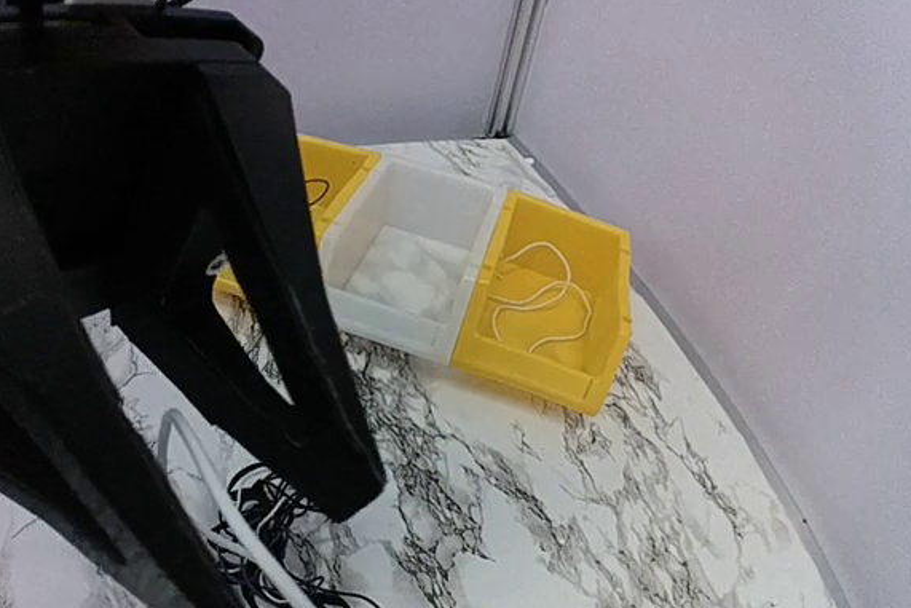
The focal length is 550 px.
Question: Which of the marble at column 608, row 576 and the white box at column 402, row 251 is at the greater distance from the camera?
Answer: The white box is further.

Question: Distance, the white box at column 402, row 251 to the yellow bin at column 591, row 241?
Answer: Around 17.9 centimeters, point to point.

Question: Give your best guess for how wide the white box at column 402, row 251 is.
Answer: 11.9 centimeters wide.

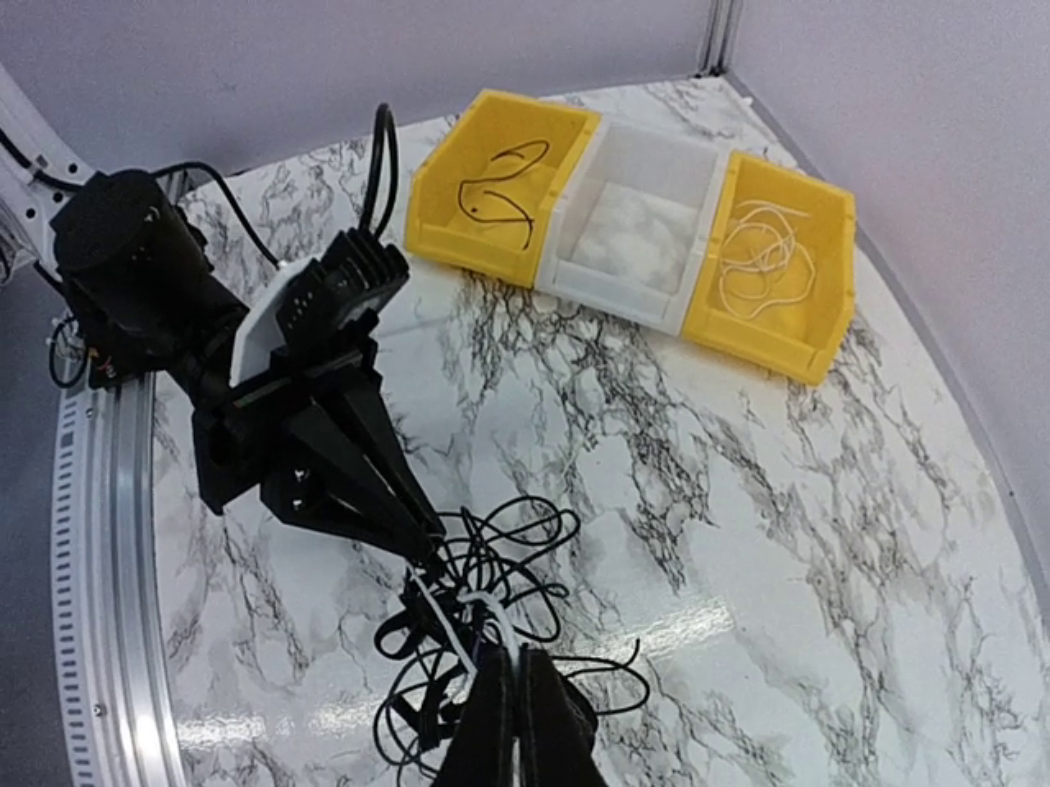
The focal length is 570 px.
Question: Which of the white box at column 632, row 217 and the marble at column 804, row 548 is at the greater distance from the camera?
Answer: The white box is further.

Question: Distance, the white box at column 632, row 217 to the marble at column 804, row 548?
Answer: Around 32.9 centimeters, point to point.

